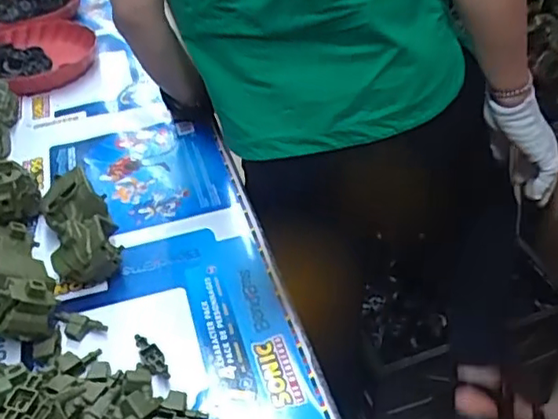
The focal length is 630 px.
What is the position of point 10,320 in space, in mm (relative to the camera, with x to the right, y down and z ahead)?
(-283, 117, 658)

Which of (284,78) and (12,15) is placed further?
(12,15)

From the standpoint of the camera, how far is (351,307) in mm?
1423

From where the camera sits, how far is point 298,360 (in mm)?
665

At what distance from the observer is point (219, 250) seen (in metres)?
0.799

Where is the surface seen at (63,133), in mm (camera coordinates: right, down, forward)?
(-363, -128, 1048)

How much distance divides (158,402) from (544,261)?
917mm

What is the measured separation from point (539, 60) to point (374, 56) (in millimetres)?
1183

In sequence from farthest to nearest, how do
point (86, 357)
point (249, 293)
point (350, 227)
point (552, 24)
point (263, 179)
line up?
point (552, 24) > point (350, 227) > point (263, 179) > point (249, 293) > point (86, 357)

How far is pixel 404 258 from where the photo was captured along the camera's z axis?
4.684 feet

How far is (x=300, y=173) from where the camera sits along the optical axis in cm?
118.2

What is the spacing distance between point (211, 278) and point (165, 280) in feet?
0.186

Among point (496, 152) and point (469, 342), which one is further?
point (469, 342)

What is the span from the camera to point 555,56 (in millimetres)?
1679

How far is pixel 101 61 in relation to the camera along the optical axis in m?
1.188

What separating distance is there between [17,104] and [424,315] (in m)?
0.850

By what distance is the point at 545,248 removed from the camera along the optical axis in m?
1.267

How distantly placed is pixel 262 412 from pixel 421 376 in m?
0.630

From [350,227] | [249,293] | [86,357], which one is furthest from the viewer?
[350,227]

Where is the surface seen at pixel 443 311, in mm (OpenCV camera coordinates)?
(332, 206, 1273)

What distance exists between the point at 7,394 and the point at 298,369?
28.2cm

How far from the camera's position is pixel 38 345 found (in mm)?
692

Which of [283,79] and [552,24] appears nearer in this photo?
[283,79]
